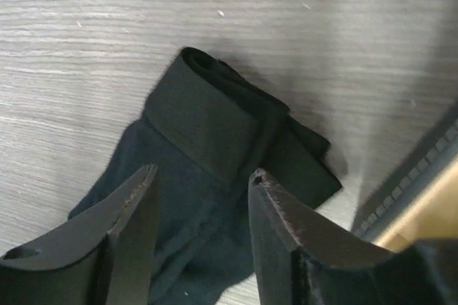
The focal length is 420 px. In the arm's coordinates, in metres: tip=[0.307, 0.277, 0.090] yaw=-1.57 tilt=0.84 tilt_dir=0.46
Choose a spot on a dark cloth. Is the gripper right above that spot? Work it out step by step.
Dark cloth: at (216, 130)
Where the gripper would land: (245, 153)
Offset right in the picture ≈ -0.014 m
Offset up in the picture ≈ 0.010 m
Picture right, in the arm's axes = (cos(yaw), sin(yaw)) = (cos(-1.57), sin(-1.57)) = (0.001, -1.000)
Picture up, in the arm's axes = (-sin(yaw), cos(yaw)) = (1.000, 0.001)
Move = offset right * picture right + offset up * picture up = -0.014 * (0.001, -1.000) + 0.010 * (1.000, 0.001) = (0.010, 0.014) m
Goal = tip + move = (0.307, 0.277) + (0.010, 0.014) = (0.317, 0.291) m
Distance to move = sqrt(0.010^2 + 0.014^2) = 0.017 m
Lined up (within 0.02 m)? 0.017 < 0.02, so yes
